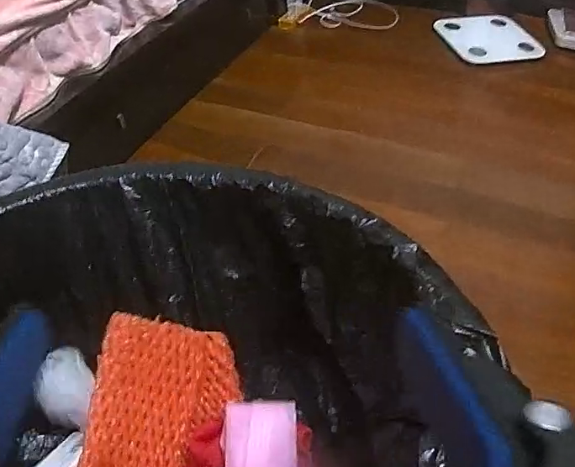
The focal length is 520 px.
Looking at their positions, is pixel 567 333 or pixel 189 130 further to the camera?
pixel 189 130

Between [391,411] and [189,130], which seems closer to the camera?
[391,411]

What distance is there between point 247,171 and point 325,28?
1372 mm

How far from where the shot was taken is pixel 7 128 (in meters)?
0.510

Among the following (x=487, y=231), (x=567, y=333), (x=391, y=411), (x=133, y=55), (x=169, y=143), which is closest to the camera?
(x=391, y=411)

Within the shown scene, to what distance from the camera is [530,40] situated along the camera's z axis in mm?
1396

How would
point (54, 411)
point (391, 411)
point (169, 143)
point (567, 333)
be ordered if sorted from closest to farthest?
point (391, 411) < point (54, 411) < point (567, 333) < point (169, 143)

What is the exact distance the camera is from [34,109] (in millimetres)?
859

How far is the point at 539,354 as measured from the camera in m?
0.735

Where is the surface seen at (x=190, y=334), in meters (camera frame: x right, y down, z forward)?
(-0.056, 0.061, 0.299)

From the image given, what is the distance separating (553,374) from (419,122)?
673 millimetres

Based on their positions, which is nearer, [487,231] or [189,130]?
[487,231]

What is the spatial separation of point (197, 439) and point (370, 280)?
132 millimetres

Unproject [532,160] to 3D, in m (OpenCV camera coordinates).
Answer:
(0.548, -0.147, 1.046)

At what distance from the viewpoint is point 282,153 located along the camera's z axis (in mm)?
1125

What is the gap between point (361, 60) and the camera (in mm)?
1383

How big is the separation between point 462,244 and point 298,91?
0.620 metres

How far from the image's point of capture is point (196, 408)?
286mm

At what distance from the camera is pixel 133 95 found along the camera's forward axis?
1074 mm

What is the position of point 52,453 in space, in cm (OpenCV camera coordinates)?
(-14.2, 14.3, 28.0)

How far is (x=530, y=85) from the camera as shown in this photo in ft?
4.079

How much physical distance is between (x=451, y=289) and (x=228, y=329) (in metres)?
0.155

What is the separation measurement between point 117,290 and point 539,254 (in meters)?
0.796
